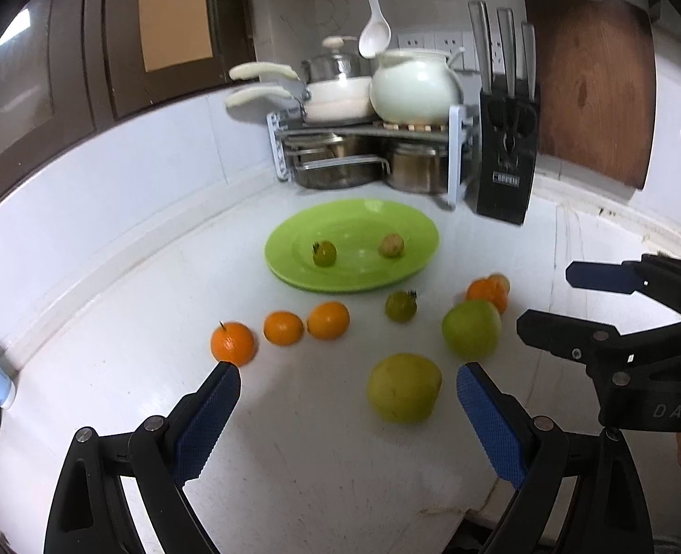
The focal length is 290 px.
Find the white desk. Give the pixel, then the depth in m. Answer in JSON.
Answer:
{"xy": [120, 296], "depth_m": 0.349}

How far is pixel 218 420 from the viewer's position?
0.274ft

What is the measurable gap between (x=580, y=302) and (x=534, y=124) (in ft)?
0.740

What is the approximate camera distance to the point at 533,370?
0.189 m

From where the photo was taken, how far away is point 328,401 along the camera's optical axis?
20.0 cm

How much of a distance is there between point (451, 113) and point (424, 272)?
225 mm

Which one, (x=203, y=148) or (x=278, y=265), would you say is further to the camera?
(x=203, y=148)

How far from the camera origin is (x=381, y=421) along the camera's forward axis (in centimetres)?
18.2

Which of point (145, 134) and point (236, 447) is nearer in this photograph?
point (236, 447)

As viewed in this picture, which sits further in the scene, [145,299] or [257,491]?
[145,299]

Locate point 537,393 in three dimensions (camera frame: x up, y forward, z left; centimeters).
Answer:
(-9.1, 17.2, -15.5)

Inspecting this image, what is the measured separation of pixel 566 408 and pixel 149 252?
0.611 m

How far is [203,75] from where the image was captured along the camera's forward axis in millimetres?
442

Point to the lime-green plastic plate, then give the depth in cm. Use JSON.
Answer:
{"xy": [352, 217], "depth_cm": 42.1}

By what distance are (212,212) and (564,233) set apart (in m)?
0.636

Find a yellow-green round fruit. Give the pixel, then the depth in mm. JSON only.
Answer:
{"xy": [404, 387], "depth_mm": 157}

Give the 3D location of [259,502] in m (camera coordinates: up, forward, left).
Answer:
(-0.147, 0.139, 0.055)

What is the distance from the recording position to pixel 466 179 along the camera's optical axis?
0.455 m

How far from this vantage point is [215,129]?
467mm

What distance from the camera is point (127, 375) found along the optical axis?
0.229 meters
